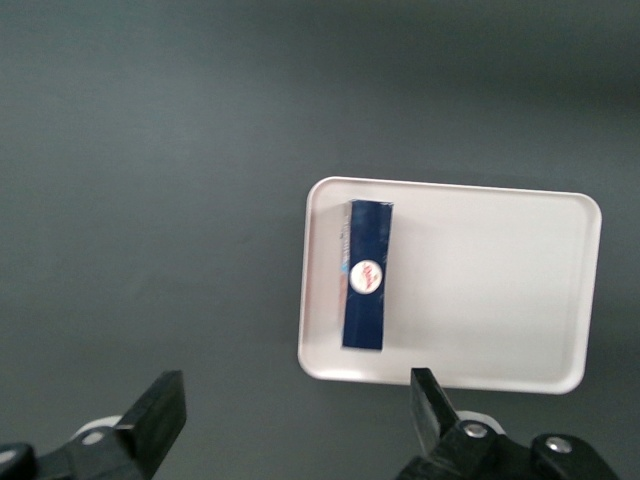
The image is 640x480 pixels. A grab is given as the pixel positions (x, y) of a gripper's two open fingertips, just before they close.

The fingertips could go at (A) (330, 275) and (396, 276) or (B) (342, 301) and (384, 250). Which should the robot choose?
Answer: A

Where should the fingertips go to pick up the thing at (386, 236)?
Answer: [[335, 272], [391, 275]]

